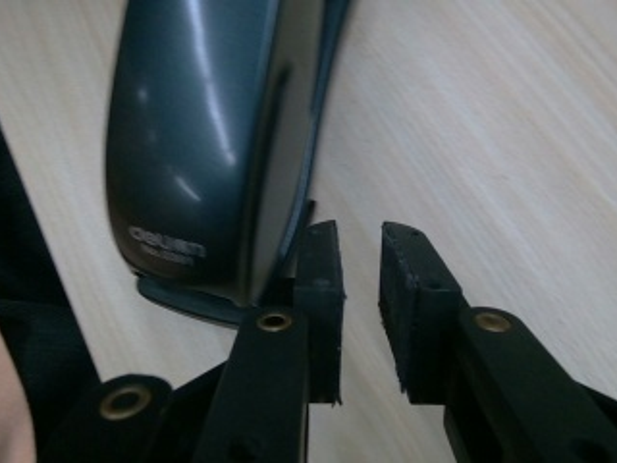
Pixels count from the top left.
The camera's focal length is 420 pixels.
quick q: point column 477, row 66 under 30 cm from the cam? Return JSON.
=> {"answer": true}
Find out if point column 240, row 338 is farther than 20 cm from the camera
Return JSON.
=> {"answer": false}
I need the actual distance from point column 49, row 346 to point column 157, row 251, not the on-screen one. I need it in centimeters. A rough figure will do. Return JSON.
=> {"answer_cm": 10}
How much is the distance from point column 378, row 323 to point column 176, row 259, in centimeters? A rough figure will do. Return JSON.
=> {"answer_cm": 7}
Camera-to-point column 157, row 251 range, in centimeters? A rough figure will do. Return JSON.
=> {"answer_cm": 11}
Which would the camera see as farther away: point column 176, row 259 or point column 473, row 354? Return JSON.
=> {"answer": "point column 176, row 259"}
